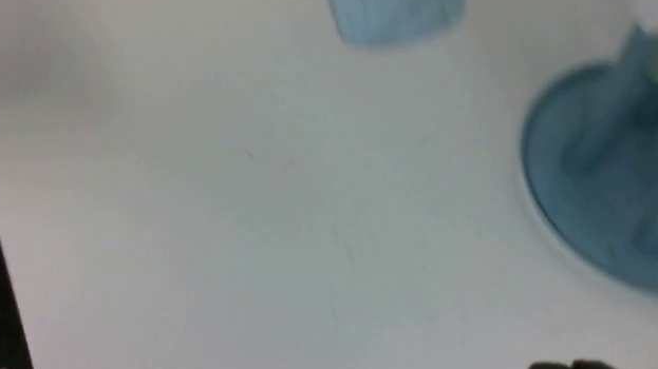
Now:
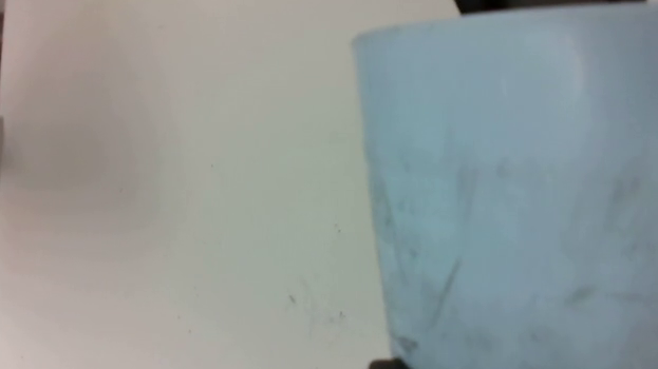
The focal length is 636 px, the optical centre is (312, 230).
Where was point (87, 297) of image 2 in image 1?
[70, 181]
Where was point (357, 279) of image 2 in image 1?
[294, 131]
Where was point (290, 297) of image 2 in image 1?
[244, 153]
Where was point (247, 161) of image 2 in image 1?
[183, 55]
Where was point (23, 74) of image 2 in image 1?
out of view
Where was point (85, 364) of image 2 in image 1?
[83, 229]
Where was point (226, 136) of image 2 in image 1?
[159, 37]
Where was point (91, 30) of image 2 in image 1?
out of view
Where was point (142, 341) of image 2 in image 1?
[128, 205]
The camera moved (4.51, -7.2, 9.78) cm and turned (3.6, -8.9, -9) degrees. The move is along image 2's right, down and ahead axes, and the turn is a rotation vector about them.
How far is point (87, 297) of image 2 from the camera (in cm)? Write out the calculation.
Match in image 1: (70, 181)
Lens distortion: small
Corrected for the turn = (70, 181) rotated by (-3.6, 8.9, 9) degrees = (185, 194)
Shift in y = 194 - 297 = -103 px
Pixels from centre = 194 - 230 = -36 px
Depth = (focal length * move down - pixels from centre * move ahead) / shift = (636 * (-7.2) - (-36) * 9.78) / (-103) = (-4579.2 - (-352.08)) / (-103) = -4227.12 / (-103) = 41.0 cm
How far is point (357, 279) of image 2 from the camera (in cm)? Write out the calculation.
Match in image 1: (294, 131)
Lens distortion: small
Corrected for the turn = (294, 131) rotated by (-3.6, 8.9, 9) degrees = (405, 177)
Shift in y = 177 - 279 = -102 px
Pixels from centre = 177 - 230 = -53 px
Depth = (focal length * move down - pixels from centre * move ahead) / shift = (636 * (-7.2) - (-53) * 9.78) / (-102) = (-4579.2 - (-518.34)) / (-102) = -4060.86 / (-102) = 39.8 cm
